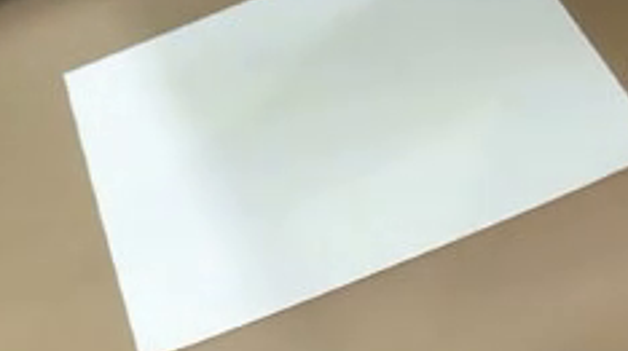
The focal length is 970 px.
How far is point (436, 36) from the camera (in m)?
0.56
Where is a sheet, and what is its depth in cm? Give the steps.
Location: (411, 95)
Edges: (104, 220), (579, 29)
Size in the image = √((579 − 104)² + (220 − 29)²) = 512 px
Physical size ≈ 29.4 cm
Depth = focal length × physical size / size in the image = 970 × 29.4 / 512 = 55.7 cm
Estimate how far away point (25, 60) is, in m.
0.62
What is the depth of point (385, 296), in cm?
47.5
